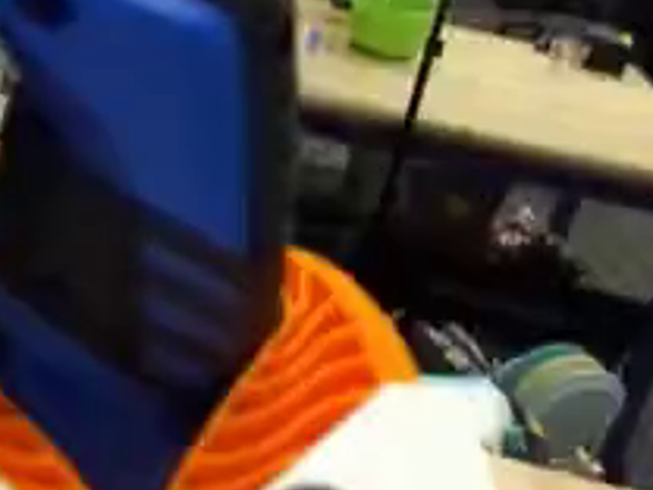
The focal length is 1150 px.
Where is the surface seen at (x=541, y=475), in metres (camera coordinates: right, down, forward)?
(0.161, 0.179, 0.956)

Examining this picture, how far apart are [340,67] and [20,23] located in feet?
7.75

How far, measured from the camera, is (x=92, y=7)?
150 mm

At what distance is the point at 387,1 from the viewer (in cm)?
267.6

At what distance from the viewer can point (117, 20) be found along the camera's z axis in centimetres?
15.0

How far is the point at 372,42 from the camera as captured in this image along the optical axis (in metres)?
2.64

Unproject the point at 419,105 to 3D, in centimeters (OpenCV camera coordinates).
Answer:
(17.7, -27.9, 235.2)

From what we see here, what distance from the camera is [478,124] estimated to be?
7.651 ft

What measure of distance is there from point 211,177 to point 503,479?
0.81 meters

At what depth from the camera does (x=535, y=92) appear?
2681 mm

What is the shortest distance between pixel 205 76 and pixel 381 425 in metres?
0.05

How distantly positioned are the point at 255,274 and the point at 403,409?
0.090 feet

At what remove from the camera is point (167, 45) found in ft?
0.49

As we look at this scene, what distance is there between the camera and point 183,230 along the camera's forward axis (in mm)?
161

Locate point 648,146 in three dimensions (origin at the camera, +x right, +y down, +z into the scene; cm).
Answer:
(62.8, -20.2, 247.4)

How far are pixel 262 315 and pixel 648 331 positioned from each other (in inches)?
92.53

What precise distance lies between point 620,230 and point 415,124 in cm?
194.1

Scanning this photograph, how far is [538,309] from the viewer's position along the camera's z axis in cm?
243.6
